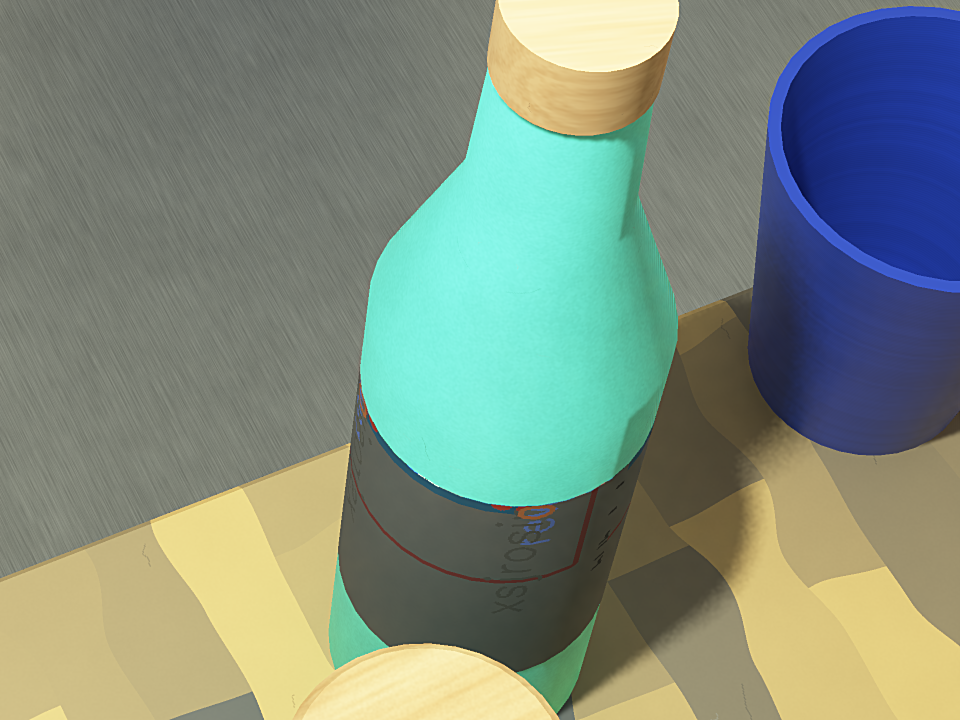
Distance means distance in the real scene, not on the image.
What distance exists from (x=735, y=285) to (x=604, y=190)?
41.22 inches

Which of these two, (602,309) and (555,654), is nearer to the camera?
(602,309)

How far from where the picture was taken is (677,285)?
1.51 meters

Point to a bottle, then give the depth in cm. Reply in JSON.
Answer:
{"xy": [514, 358], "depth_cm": 50.6}

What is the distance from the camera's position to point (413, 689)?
0.53 meters

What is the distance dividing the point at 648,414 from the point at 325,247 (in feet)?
3.21

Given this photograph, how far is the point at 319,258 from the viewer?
1.50 meters

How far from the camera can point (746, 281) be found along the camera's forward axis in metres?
1.52

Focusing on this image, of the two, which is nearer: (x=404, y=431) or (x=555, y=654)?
(x=404, y=431)

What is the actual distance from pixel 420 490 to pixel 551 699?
0.10 meters

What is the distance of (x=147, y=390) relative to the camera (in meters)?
1.45

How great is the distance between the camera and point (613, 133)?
0.47 m

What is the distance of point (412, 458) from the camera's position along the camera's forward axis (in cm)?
53.7

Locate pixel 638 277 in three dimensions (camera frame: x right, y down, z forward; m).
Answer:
(0.029, -0.015, 0.508)

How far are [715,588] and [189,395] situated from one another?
2.658 feet

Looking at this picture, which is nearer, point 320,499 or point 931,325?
point 931,325

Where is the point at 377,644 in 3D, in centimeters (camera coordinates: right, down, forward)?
(-2.2, 6.2, 60.6)

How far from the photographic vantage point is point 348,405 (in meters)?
1.45
